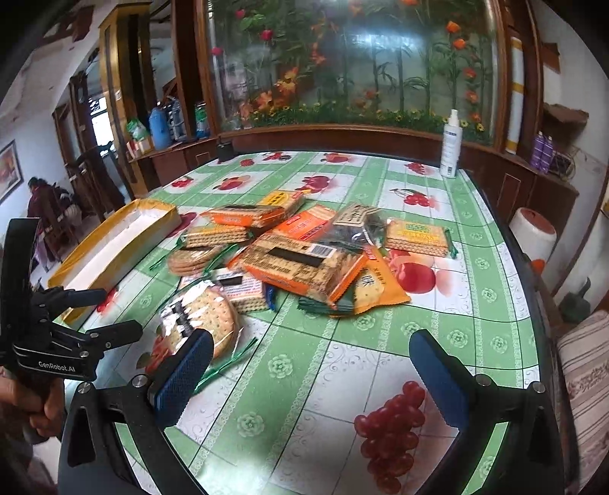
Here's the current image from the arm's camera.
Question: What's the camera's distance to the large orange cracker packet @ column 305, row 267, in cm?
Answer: The depth is 21.2 centimeters.

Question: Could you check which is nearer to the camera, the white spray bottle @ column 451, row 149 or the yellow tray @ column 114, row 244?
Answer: The closer one is the yellow tray.

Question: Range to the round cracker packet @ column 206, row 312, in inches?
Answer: I'd estimate 7.7 inches.

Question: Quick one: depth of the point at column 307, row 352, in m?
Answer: It's about 0.195 meters away.

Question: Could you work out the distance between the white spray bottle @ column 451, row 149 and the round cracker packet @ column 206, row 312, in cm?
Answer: Roughly 57.6 centimeters.

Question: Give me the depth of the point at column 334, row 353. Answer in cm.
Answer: It's 19.2 centimeters away.

